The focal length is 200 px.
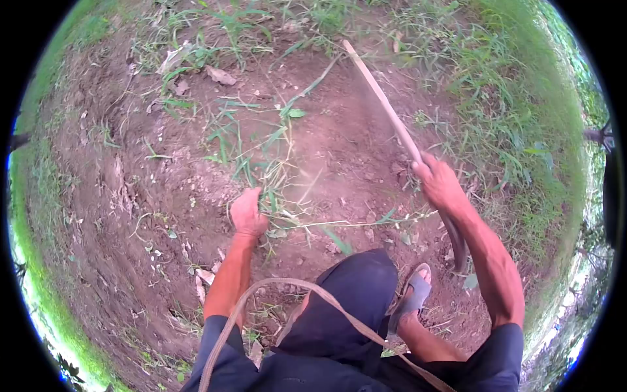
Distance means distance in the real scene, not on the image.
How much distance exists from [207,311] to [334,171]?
431 mm

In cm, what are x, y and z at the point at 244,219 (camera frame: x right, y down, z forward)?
(-16.1, 5.0, 45.2)

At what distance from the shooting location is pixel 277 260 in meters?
0.513

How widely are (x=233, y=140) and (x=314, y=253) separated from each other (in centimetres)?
36.6

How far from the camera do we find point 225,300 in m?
0.309

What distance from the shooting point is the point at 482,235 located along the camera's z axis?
22.5cm

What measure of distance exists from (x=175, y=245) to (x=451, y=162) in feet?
3.233

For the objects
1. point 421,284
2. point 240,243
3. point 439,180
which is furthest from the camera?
point 421,284

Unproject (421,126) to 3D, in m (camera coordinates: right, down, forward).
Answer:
(0.324, -0.214, 0.516)

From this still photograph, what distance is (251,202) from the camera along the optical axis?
0.444 m

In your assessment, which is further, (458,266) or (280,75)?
(280,75)

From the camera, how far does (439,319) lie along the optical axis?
624 mm

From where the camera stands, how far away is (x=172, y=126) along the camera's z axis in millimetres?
455

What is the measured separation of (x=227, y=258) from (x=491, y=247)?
498 millimetres

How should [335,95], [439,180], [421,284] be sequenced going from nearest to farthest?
[439,180] < [335,95] < [421,284]

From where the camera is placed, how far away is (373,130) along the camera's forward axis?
20.09 inches

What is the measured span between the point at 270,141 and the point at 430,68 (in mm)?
582

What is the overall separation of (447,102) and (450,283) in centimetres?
70.9

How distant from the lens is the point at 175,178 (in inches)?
17.64

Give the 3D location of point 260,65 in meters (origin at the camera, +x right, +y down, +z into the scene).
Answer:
(-0.149, -0.370, 0.462)

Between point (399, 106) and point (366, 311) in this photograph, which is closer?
point (366, 311)

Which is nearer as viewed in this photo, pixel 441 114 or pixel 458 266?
pixel 458 266

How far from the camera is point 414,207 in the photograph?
0.584m
